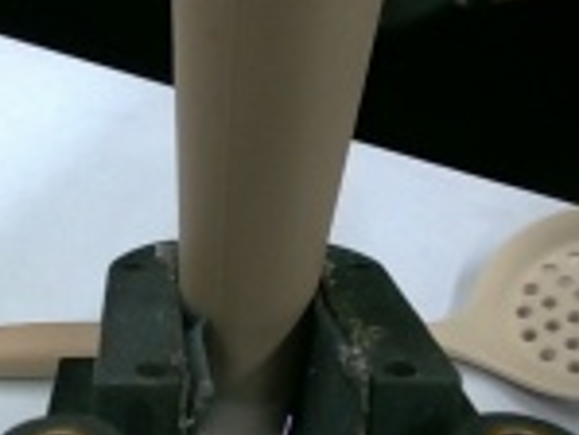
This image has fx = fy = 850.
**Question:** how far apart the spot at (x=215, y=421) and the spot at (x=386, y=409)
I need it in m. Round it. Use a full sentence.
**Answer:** Between the spot at (x=215, y=421) and the spot at (x=386, y=409), the distance is 0.03 m.

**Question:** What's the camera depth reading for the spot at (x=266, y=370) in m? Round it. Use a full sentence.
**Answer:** Looking through the camera, the spot at (x=266, y=370) is about 0.09 m away.

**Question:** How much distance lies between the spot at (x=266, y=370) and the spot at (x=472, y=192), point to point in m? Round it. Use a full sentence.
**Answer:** distance from the spot at (x=266, y=370) to the spot at (x=472, y=192) is roughly 0.42 m

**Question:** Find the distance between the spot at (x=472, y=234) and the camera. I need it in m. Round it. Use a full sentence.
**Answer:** The camera is separated from the spot at (x=472, y=234) by 0.46 m.

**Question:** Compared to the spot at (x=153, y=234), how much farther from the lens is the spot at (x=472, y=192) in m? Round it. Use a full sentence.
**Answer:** The depth offset of the spot at (x=472, y=192) relative to the spot at (x=153, y=234) is 0.07 m.

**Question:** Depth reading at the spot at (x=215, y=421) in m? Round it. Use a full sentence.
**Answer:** The range from the camera to the spot at (x=215, y=421) is 0.10 m.

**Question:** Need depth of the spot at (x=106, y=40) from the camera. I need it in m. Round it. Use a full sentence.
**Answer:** The camera's distance to the spot at (x=106, y=40) comes out to 1.32 m.

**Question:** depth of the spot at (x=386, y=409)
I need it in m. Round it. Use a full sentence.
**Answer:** Along the camera's viewing axis, the spot at (x=386, y=409) is 0.07 m out.

